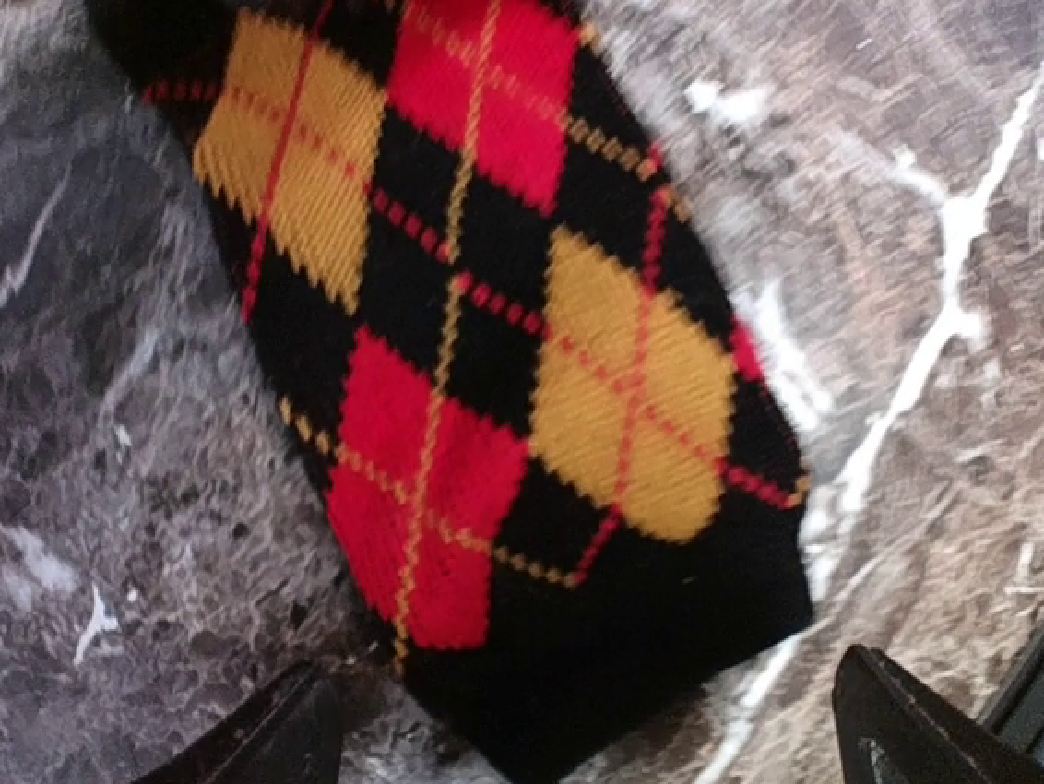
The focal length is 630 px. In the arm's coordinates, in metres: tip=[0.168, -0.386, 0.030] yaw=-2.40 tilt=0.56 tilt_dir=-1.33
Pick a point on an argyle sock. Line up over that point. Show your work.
Argyle sock: pixel (543, 436)
Where the gripper would land: (576, 681)
Offset right in the image ~ -0.005 m
Offset up in the image ~ 0.043 m
Image right, in the arm's axes = (cos(yaw), sin(yaw)) = (cos(-2.40), sin(-2.40)) = (-0.737, -0.675)
Image up, in the arm's axes = (-sin(yaw), cos(yaw)) = (0.675, -0.737)
Move = offset right * image right + offset up * image up = -0.005 * (-0.737, -0.675) + 0.043 * (0.675, -0.737) = (0.033, -0.028) m
Goal = tip + move = (0.168, -0.386) + (0.033, -0.028) = (0.201, -0.414) m
Length of the move = sqrt(0.033**2 + (-0.028)**2) = 0.043 m
Lined up before moving (within 0.02 m)? 0.043 >= 0.02, so no
